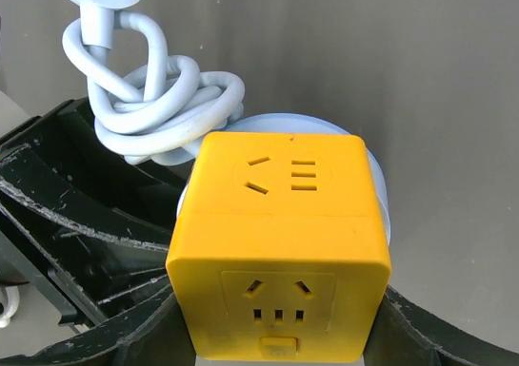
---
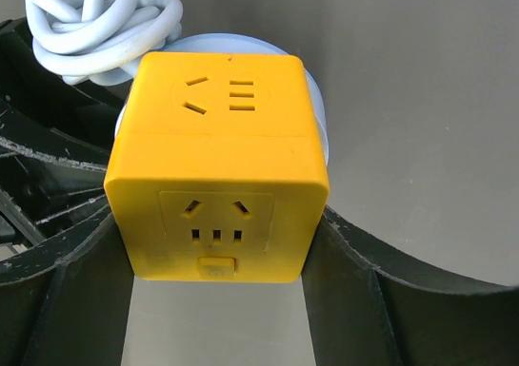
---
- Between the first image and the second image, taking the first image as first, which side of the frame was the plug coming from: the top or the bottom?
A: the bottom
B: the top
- A
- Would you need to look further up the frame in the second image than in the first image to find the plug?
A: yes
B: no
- A
